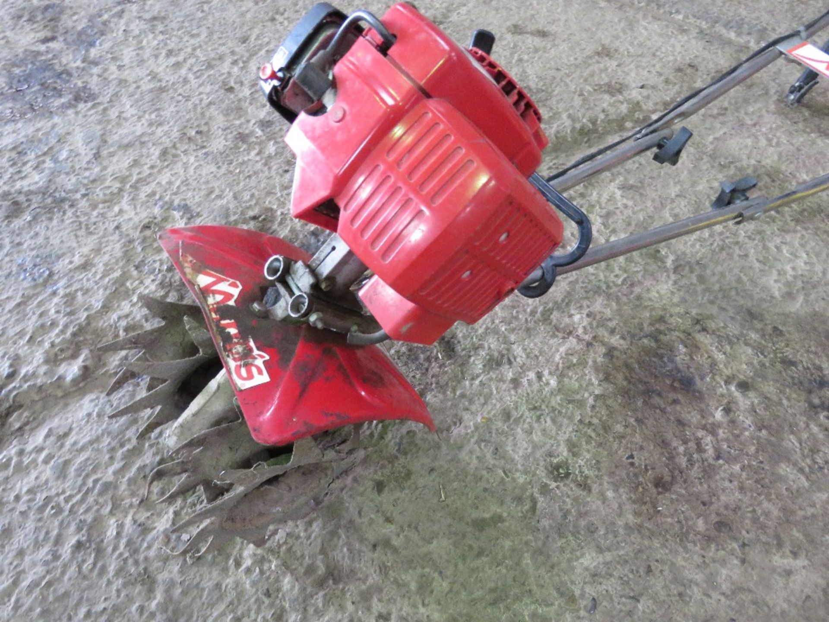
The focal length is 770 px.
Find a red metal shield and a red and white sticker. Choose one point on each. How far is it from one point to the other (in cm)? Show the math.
Red metal shield: at (283, 352), depth ~ 67.6 cm
Red and white sticker: at (229, 331), depth ~ 66.8 cm
Gap across the image ~ 5.0 cm
Depth gap = 67.6 - 66.8 = 0.8 cm
Straight-line distance = sqrt(gap across the image**2 + depth gap**2) = sqrt(5.0**2 + 0.8**2) = 5.1 cm
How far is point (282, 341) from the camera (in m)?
0.68
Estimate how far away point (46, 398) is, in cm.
87.0
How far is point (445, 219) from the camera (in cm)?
53.9
